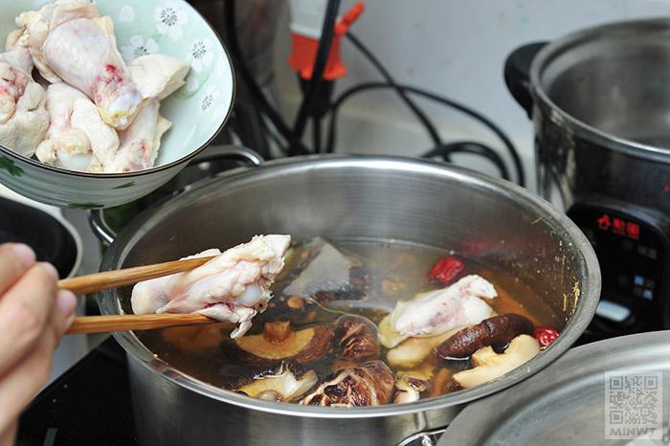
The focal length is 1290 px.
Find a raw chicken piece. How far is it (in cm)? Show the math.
Pixel: (219, 283)
Edges: (133, 310), (282, 264)
Apparent size = √((282 − 133)² + (310 − 264)²) = 156 px
Physical size ≈ 7.8 cm
Depth = focal length × physical size / apparent size = 1290 × 7.8 / 156 = 64.5 cm
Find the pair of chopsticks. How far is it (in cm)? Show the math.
Pixel: (131, 279)
Edges: (58, 287), (212, 256)
Apparent size = √((212 − 58)² + (287 − 256)²) = 157 px
Physical size ≈ 7.2 cm
Depth = focal length × physical size / apparent size = 1290 × 7.2 / 157 = 59.2 cm
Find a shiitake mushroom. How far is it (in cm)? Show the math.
Pixel: (280, 345)
Edges: (222, 349), (332, 339)
Apparent size = √((332 − 222)² + (349 − 339)²) = 110 px
Physical size ≈ 6.1 cm
Depth = focal length × physical size / apparent size = 1290 × 6.1 / 110 = 71.5 cm
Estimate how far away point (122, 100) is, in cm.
67.1
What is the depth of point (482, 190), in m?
0.76
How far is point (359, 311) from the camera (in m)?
0.75
